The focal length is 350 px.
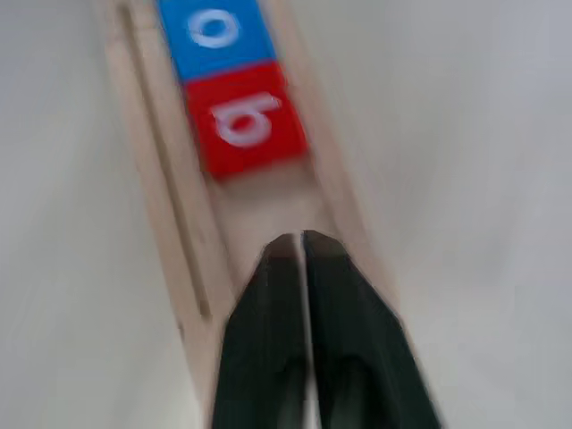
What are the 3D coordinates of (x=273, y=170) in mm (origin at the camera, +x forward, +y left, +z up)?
(120, 3, 15)

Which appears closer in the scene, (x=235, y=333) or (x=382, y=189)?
(x=235, y=333)

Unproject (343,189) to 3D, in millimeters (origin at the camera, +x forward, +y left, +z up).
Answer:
(119, -21, 8)

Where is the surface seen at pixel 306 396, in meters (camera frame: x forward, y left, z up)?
(0.065, -0.005, -0.034)

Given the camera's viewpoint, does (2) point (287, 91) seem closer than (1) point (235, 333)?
No

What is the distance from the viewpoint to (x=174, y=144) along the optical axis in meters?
0.12

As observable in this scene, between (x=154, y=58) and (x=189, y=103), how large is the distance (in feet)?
0.09

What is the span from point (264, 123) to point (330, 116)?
0.084 feet

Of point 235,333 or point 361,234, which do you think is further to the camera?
point 361,234

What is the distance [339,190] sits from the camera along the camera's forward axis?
11.9 centimetres

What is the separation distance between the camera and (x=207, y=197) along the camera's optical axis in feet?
0.38

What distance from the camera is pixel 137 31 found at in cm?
12.5

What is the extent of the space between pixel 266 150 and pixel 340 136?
2.8cm

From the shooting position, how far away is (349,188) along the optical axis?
0.12 m

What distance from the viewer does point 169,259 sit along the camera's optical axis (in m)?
0.11

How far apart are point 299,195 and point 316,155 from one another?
15 millimetres

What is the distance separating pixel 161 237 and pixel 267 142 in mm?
45

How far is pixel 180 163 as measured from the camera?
117 millimetres

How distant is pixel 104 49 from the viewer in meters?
0.12

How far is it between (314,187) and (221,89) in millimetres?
44

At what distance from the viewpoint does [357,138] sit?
12.2 cm
